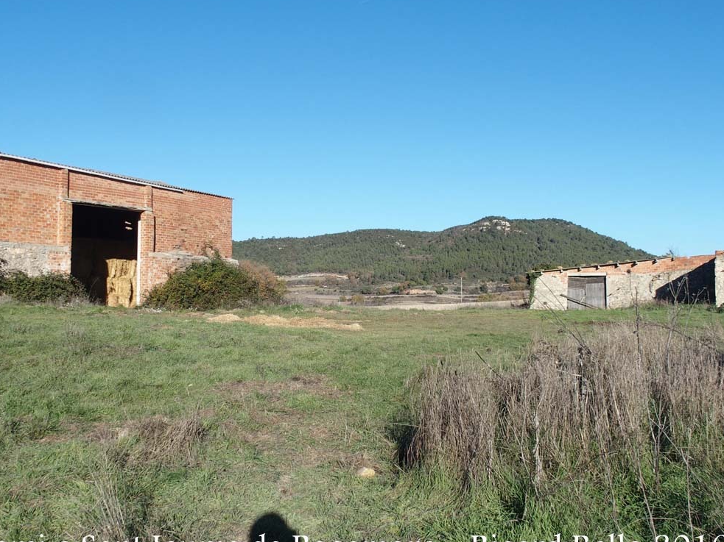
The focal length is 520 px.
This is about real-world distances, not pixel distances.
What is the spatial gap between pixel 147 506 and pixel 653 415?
4.07m

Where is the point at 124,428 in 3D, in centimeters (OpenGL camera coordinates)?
(-233, -155, -519)

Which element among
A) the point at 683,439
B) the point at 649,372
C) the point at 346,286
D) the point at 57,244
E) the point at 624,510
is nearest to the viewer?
the point at 624,510

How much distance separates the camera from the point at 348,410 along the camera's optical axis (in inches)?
251

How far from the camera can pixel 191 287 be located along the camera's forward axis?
21.1 m

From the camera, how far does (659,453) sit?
12.3 feet

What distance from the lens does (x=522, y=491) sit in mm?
3721

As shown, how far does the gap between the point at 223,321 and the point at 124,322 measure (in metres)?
3.78

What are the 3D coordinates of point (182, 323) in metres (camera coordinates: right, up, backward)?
(-4.74, -1.40, -13.90)

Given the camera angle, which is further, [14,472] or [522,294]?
[522,294]

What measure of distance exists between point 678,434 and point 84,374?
22.4 ft

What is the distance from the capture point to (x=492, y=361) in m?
7.71

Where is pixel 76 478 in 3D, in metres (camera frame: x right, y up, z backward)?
(-2.18, -1.59, -4.07)

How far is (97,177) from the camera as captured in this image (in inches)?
763

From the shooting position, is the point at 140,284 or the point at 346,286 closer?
the point at 140,284

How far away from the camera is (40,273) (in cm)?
1754

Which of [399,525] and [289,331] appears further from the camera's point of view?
[289,331]

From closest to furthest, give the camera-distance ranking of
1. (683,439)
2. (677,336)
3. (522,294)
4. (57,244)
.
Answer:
(683,439) < (677,336) < (57,244) < (522,294)

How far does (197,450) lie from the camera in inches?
189

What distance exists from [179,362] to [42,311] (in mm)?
7573

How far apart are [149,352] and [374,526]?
636 cm

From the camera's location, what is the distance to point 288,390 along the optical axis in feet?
23.4

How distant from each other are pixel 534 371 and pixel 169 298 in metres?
18.2
